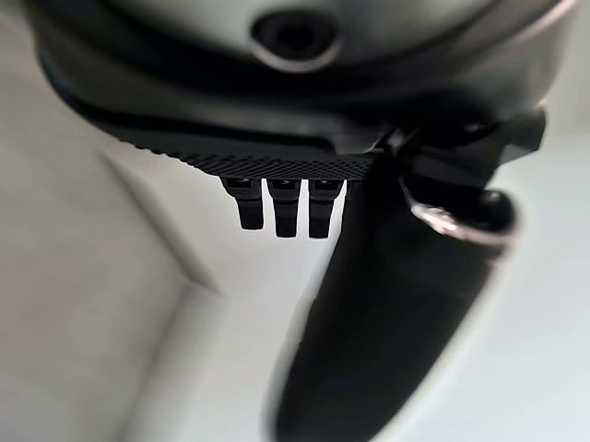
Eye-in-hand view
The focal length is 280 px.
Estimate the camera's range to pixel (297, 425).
3.7 inches
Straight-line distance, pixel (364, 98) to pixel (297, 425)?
4.0 inches
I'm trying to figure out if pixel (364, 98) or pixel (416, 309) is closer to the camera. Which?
Pixel (364, 98)
